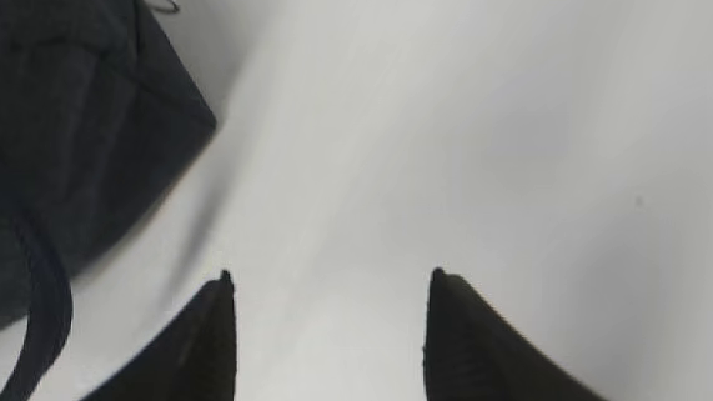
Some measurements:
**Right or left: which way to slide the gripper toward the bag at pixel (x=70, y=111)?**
left

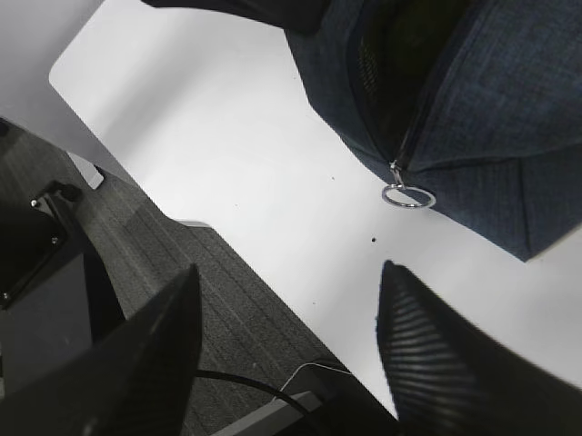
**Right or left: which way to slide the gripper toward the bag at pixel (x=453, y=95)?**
right

